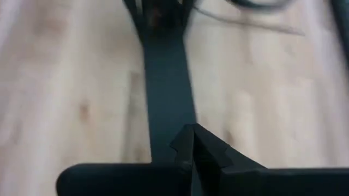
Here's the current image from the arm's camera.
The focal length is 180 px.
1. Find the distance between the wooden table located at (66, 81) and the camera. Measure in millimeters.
231 millimeters
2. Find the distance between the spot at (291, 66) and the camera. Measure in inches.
11.8 inches
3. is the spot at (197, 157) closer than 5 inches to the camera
yes
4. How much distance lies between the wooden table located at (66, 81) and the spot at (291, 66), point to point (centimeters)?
35.2 centimeters
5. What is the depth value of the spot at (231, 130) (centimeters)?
24.8 centimeters
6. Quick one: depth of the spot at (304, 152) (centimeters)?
25.5 centimeters
